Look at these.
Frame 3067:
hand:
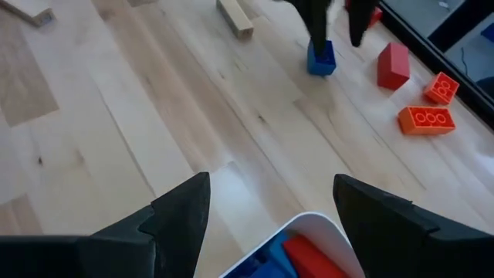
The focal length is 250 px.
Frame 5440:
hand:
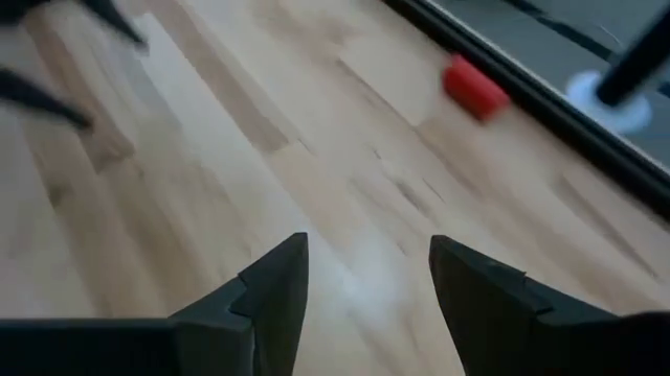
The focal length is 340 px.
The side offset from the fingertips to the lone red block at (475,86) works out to 4.6 inches right.
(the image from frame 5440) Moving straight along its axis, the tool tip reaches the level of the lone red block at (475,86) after 9.4 inches.
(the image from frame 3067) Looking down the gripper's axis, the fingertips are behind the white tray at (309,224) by 2.7 inches.
